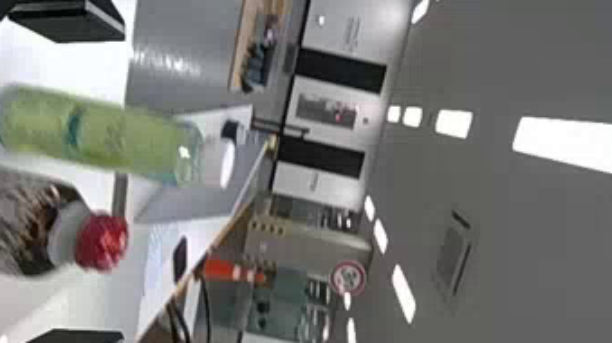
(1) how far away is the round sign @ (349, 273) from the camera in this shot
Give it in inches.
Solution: The camera is 196.1 in from the round sign @ (349, 273).
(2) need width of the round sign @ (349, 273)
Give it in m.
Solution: Approximately 0.437 m.
